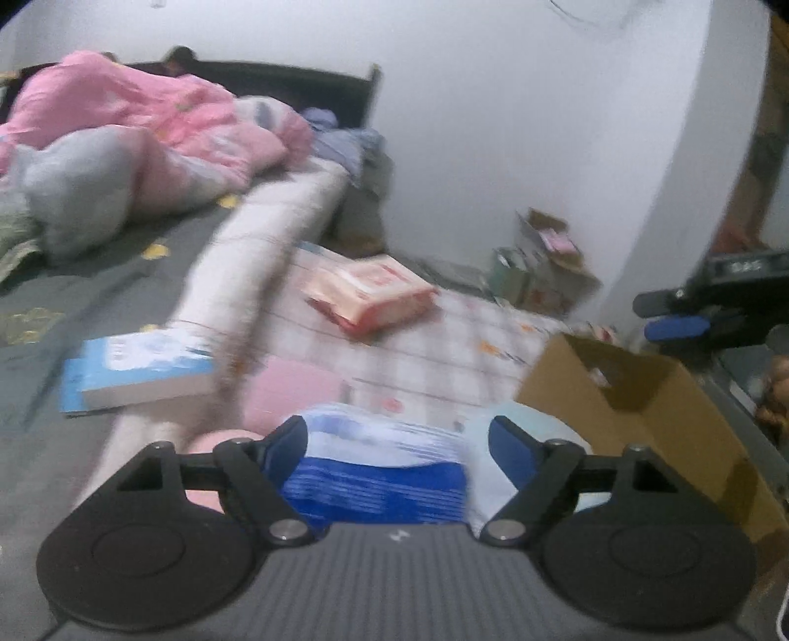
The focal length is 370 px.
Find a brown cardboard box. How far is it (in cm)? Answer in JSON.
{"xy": [636, 409], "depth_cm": 51.5}
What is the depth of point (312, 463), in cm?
19.0
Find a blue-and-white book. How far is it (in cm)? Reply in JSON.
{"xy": [138, 370], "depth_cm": 22.0}
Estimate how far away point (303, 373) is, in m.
0.383
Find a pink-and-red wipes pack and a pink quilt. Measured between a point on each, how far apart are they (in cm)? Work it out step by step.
Pink-and-red wipes pack: at (375, 291), depth ≈ 48.7 cm
Pink quilt: at (138, 133), depth ≈ 38.0 cm
Offset across the image ≈ 43.0 cm
Depth offset = 48.7 - 38.0 = 10.7 cm
Total distance = √(offset across the image² + depth offset²) = √(43.0² + 10.7²) = 44.3 cm
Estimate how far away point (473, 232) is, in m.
1.982
